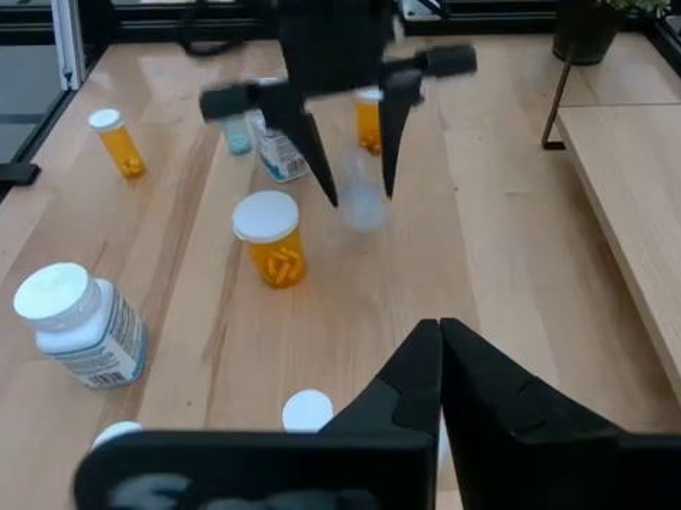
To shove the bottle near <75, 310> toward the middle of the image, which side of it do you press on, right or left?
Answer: left
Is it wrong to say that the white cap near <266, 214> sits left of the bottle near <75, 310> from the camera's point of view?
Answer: yes
